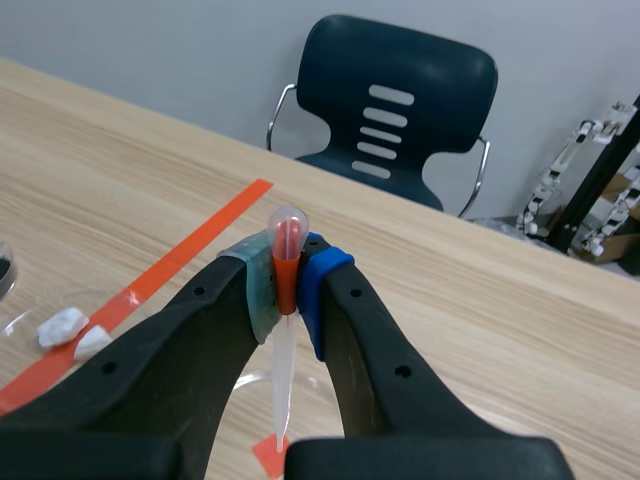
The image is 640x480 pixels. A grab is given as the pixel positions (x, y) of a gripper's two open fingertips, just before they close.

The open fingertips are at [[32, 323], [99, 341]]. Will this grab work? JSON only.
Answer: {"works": false, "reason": "blocked"}

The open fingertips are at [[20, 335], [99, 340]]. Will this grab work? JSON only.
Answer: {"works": false, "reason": "blocked"}

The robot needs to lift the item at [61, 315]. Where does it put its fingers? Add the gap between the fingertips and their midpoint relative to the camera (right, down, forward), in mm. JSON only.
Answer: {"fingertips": [[22, 349], [104, 317]], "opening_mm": 45, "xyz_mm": [-163, 59, 242]}

